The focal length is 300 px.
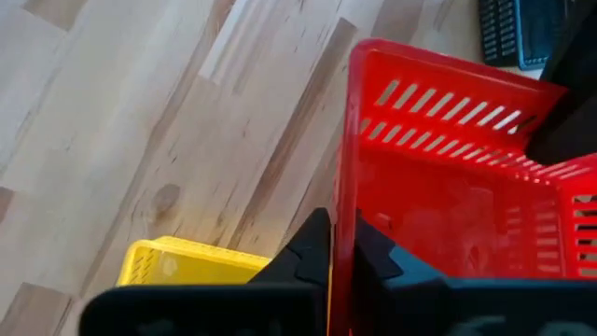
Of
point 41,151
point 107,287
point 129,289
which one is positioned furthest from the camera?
point 107,287

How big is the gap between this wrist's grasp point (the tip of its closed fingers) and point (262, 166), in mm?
178

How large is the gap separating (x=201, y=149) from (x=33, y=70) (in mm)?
133

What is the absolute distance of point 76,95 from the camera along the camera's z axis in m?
0.234

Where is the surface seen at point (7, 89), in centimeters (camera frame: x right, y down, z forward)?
(-21.9, -5.9, 22.2)

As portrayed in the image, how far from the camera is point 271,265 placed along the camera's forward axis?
0.065m

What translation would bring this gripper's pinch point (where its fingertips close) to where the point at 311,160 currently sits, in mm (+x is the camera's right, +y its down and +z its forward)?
(-4, -27, 182)

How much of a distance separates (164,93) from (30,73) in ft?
0.306

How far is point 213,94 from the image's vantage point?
26.2cm

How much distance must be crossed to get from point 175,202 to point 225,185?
44mm

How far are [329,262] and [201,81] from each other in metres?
0.229

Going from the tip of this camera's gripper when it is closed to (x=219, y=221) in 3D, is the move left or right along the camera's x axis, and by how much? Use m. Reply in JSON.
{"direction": "left", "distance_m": 0.086}

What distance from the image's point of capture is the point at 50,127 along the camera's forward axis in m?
0.231

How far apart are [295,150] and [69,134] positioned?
18.3 cm

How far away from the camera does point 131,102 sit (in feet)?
0.803

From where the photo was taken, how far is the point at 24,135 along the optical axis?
22.7 cm

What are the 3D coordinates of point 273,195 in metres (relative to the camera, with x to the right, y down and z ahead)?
(-0.028, 0.025, 0.284)

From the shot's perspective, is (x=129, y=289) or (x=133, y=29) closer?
(x=129, y=289)

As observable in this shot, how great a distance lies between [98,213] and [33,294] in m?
0.078

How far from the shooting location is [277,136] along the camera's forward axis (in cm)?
28.0

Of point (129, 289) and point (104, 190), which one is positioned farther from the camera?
point (104, 190)

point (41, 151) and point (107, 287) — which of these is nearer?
point (41, 151)

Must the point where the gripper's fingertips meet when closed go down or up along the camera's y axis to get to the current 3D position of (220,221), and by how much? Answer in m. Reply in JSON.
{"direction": "down", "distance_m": 0.029}

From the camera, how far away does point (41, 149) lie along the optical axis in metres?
0.230

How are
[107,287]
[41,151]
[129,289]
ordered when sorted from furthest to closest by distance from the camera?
[107,287] → [41,151] → [129,289]

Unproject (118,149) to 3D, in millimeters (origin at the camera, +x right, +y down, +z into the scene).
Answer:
(-151, -16, 245)

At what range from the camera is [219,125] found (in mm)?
265
